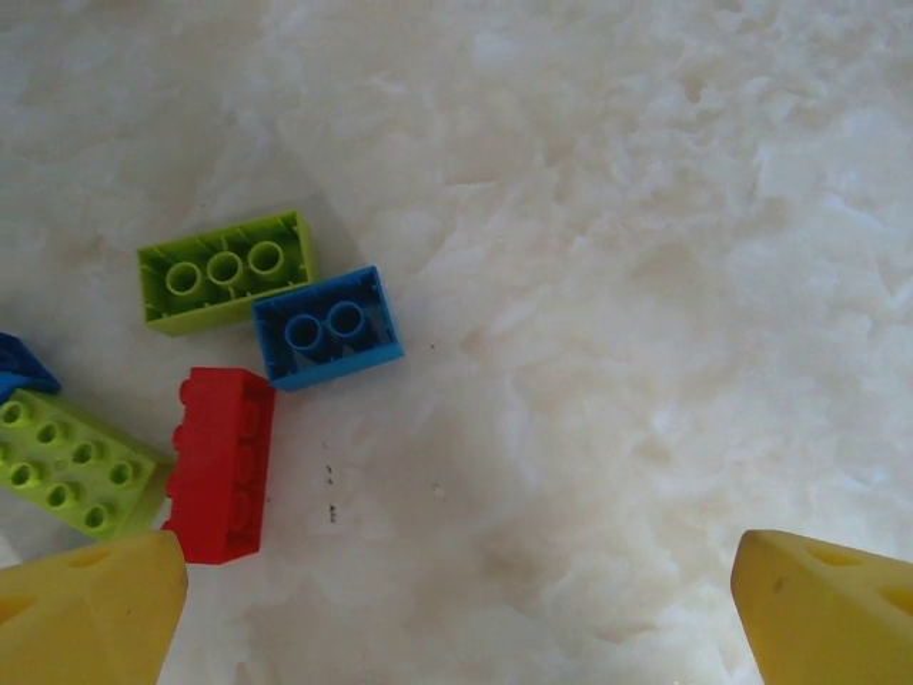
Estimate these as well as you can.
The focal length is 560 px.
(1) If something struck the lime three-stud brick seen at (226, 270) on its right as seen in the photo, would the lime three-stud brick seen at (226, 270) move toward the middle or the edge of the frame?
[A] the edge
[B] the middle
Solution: [A]
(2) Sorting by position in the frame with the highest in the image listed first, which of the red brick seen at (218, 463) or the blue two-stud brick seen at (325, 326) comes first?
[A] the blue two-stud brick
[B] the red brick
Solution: [A]
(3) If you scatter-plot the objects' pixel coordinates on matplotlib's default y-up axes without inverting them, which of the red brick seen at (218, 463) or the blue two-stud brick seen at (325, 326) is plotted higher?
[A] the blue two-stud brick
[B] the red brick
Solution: [B]
